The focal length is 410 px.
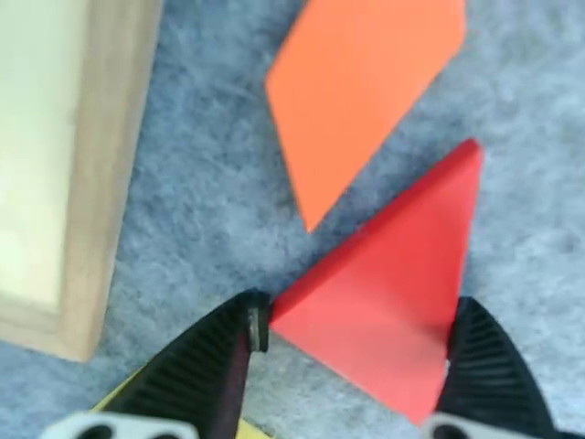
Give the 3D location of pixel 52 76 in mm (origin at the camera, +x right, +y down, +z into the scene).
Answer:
(-51, -29, 84)

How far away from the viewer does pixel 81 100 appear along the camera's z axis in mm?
80

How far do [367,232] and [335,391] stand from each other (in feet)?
0.219

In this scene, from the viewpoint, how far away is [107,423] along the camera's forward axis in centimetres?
7.1

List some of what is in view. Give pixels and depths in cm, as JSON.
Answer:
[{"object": "red triangle", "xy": [394, 293], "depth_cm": 10.0}, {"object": "orange parallelogram", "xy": [362, 87], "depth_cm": 7.4}]

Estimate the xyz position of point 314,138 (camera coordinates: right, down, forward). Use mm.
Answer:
(2, -16, 80)

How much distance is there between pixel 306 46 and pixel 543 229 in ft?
0.230

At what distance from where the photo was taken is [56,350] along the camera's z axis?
0.397ft

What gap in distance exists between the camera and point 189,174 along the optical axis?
96mm

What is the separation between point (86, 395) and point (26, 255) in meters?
0.064

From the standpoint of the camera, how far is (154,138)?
92mm

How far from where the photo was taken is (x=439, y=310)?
102mm

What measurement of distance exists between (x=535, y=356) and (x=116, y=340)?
0.415 feet

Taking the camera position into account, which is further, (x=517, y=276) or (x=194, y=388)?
(x=517, y=276)

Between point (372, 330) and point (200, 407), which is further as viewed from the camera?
point (372, 330)

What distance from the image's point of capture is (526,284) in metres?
0.107

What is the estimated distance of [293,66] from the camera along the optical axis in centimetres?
7.3
